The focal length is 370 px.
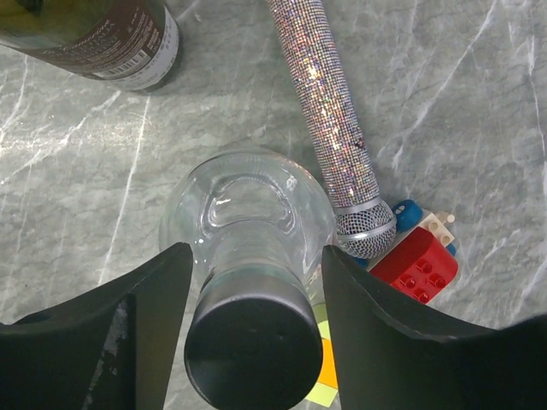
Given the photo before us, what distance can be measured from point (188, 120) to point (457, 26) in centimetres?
24.0

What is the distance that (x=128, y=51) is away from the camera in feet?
0.609

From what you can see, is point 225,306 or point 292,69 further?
point 292,69

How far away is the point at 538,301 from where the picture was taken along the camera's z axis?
0.363 metres

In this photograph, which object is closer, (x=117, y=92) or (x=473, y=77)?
(x=117, y=92)

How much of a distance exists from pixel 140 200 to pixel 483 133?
1.003ft

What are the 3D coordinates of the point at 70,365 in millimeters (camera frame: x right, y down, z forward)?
(-33, 26, 60)

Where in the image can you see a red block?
[416, 266]

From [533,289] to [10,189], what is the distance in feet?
1.591

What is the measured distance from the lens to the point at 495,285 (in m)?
0.356

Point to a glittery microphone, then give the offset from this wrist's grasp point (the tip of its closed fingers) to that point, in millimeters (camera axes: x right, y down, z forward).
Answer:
(327,112), offset (49, -88, 130)

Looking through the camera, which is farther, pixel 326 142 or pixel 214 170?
pixel 326 142

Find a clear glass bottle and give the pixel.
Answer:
[254, 206]

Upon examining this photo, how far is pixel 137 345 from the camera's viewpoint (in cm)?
8.9

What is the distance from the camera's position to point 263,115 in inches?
12.23

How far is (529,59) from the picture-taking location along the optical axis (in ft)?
1.055

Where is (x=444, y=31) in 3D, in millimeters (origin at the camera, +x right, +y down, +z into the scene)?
(143, -147, 311)

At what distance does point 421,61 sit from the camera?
12.37 inches

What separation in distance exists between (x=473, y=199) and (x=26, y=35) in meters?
0.347

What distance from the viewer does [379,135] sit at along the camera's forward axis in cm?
32.2
